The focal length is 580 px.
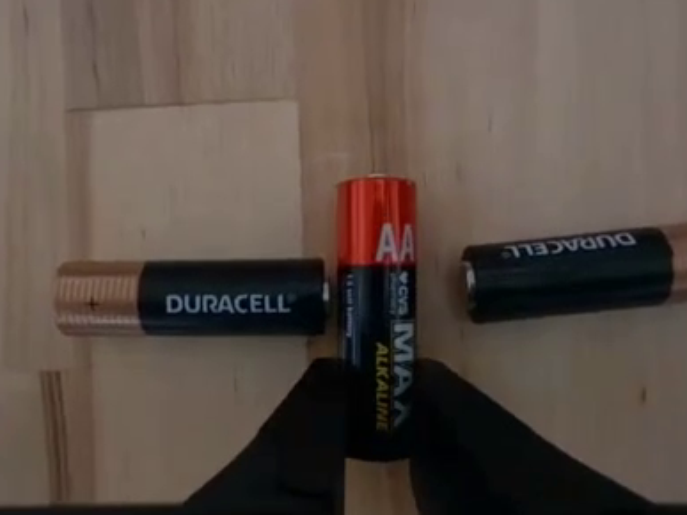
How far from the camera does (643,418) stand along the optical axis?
108 millimetres

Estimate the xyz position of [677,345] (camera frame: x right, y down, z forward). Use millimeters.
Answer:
(62, 16, 108)

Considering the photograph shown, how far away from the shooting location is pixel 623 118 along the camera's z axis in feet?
0.359

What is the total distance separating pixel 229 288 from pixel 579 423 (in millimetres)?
70

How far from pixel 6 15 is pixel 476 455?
0.117 m

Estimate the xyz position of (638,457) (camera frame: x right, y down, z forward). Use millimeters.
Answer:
(55, 37, 108)

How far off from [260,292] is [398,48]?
5.3cm

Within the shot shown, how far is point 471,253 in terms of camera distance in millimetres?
100

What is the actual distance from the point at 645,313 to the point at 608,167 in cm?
2.8

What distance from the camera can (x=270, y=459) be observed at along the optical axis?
0.065 meters

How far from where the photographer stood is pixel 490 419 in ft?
0.253

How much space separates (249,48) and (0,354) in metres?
0.077

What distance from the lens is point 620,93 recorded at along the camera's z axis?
0.110 metres

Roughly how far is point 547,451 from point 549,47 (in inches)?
2.99

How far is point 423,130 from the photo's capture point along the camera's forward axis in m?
0.110

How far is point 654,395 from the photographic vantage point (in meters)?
0.108

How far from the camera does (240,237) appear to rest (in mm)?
110

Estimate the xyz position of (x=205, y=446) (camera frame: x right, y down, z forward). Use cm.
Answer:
(-2.7, 3.7, 10.9)
